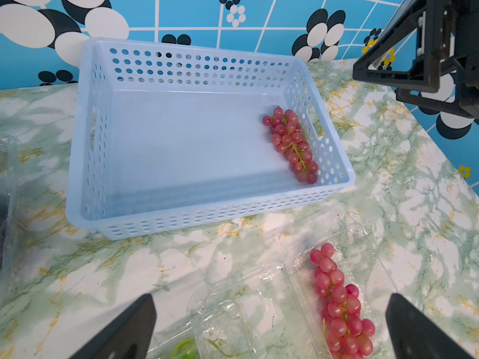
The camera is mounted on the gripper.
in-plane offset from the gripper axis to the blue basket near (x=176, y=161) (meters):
left 0.137 / down 0.061
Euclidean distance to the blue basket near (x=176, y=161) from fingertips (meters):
0.308
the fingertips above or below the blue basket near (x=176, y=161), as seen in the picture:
below
